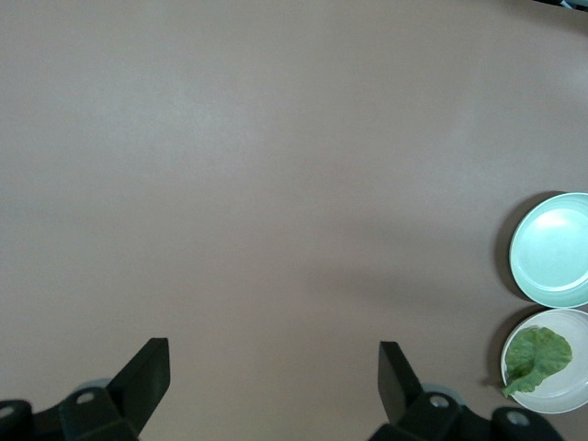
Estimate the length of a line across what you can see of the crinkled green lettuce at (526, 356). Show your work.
Real span ~ 9.2 cm
Edges: (513, 338), (543, 378)
Apparent span = sqrt((543 - 513)**2 + (378 - 338)**2) = 50 px
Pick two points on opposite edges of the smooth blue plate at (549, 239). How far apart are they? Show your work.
Real span ~ 18.4 cm
Edges: (548, 199), (548, 306)
Apparent span = 306 - 199 = 107 px
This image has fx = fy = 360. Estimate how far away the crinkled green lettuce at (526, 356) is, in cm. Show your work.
Depth = focal length * real span / apparent span = 360 * 9.2 / 50 = 66.2 cm
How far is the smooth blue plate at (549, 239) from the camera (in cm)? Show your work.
Depth = focal length * real span / apparent span = 360 * 18.4 / 107 = 61.9 cm
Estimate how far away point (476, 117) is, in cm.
58.1
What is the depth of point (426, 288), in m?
0.622
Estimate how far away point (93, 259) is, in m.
0.603
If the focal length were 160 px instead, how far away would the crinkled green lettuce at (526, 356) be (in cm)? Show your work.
Depth = focal length * real span / apparent span = 160 * 9.2 / 50 = 29.4 cm
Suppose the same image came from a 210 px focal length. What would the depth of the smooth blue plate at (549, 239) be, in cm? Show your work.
Depth = focal length * real span / apparent span = 210 * 18.4 / 107 = 36.1 cm
